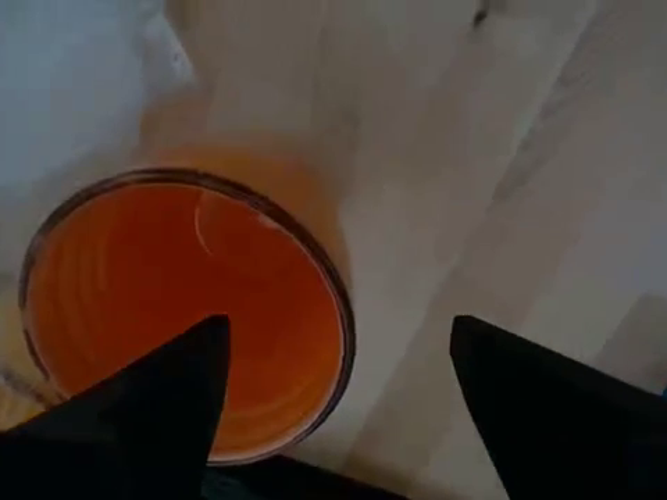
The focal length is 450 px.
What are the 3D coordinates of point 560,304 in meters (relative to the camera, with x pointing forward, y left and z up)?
(0.218, -0.106, -0.026)

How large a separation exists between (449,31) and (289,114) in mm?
69

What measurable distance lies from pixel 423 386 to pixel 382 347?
0.032 metres

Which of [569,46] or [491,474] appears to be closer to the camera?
[569,46]

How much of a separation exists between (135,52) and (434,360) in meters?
0.198

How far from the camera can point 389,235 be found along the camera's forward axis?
8.18 inches

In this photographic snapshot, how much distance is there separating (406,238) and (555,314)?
0.081 metres

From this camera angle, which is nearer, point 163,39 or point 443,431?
point 163,39

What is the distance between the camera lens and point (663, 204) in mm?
199

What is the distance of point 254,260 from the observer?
8.03 inches

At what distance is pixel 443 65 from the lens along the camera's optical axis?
0.181m

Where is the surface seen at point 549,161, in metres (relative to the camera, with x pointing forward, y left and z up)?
(0.194, -0.089, 0.037)

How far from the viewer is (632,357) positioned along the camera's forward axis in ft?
0.746

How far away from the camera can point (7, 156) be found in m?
0.197

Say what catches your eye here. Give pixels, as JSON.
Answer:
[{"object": "orange mug", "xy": [184, 313]}]

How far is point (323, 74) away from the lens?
0.182m

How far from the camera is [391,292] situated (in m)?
0.218

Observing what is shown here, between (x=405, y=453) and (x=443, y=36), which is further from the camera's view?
(x=405, y=453)
